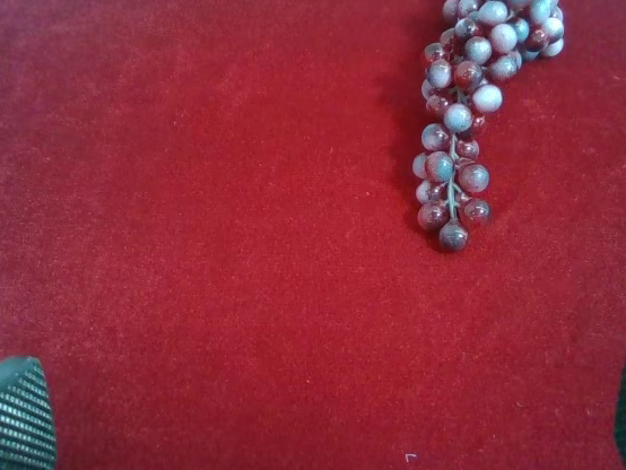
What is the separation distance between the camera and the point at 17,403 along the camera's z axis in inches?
4.20

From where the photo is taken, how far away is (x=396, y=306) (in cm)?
40.3

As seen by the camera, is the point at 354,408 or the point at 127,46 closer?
the point at 354,408

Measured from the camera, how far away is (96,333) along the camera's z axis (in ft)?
1.28

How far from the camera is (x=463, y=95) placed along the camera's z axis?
448 millimetres

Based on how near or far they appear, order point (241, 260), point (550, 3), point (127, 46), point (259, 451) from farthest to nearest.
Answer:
point (127, 46) → point (550, 3) → point (241, 260) → point (259, 451)

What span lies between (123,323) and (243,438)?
0.319 feet

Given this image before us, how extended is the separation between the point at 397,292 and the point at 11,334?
22.0 cm

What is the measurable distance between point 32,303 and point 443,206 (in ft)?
0.82

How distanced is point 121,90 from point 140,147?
57mm

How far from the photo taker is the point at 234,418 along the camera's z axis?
36.3 cm

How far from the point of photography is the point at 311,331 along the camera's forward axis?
0.39 meters

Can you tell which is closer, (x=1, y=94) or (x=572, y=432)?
(x=572, y=432)

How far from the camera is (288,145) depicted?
0.47m

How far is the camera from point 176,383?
374 millimetres

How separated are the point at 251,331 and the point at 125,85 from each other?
8.65 inches

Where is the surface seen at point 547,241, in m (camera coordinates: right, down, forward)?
(0.146, 0.004, 0.432)

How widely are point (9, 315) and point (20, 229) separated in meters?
0.06

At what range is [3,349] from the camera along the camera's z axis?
1.255ft

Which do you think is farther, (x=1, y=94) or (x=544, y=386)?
(x=1, y=94)

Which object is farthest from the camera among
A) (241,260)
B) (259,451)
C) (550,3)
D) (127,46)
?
(127,46)

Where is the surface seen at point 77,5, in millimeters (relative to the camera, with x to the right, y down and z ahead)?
(-186, -181, 549)

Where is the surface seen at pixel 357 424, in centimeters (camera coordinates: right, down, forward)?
(2.3, 10.0, 36.3)
